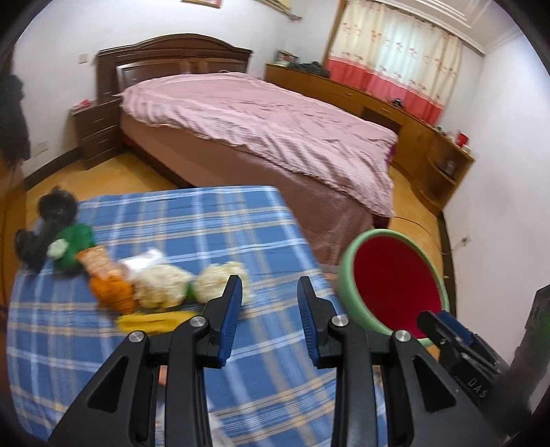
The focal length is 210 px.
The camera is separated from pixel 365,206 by 68.7 centimetres.
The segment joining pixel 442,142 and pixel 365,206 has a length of 210.0 centimetres.
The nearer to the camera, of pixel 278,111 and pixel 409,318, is pixel 409,318.
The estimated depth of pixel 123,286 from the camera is 19.0 centimetres.
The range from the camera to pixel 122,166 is 130.4 centimetres.
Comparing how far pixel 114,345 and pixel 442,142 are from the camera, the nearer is pixel 114,345.
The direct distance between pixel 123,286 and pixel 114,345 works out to 8.1 centimetres.
